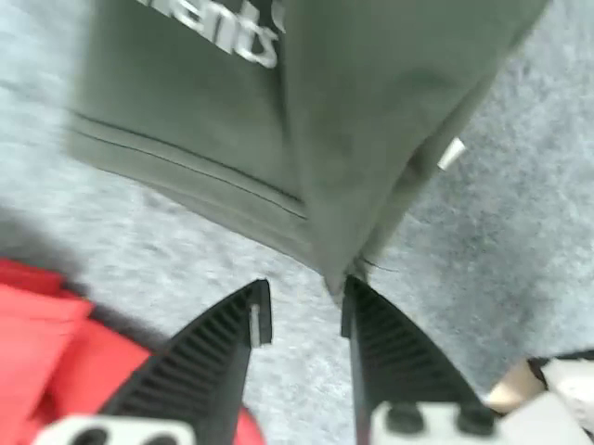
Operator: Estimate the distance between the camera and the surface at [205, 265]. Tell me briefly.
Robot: Around 21.6cm.
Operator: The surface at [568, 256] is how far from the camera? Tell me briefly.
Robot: Approximately 21.1cm.
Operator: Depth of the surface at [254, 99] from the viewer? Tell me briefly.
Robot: Estimated at 16.6cm.
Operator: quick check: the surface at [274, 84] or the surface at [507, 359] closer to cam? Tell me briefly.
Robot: Pretty sure it's the surface at [274, 84].
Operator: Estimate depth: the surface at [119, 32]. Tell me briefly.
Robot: It's 16.2cm away.
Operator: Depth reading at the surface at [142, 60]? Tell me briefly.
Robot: Looks like 16.5cm.
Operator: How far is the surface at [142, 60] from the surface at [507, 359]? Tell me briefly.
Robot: Somewhere around 23.7cm.
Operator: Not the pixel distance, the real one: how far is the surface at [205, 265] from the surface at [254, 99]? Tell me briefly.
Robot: About 9.2cm.
